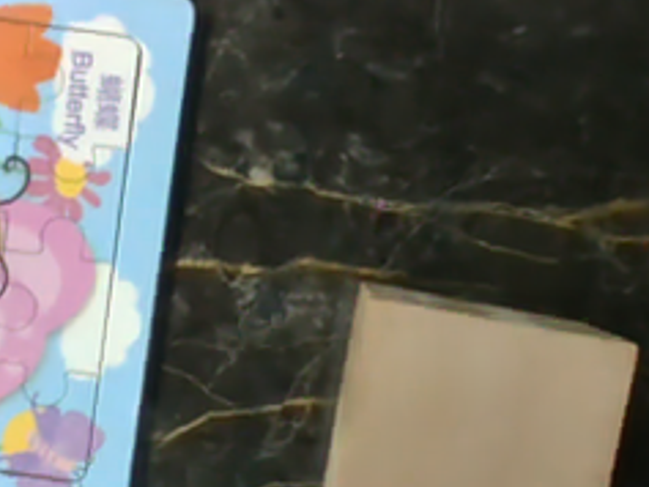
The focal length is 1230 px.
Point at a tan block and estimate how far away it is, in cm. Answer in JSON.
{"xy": [486, 387], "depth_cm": 27.4}
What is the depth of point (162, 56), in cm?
32.9
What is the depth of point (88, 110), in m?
0.330
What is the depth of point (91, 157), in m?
0.332
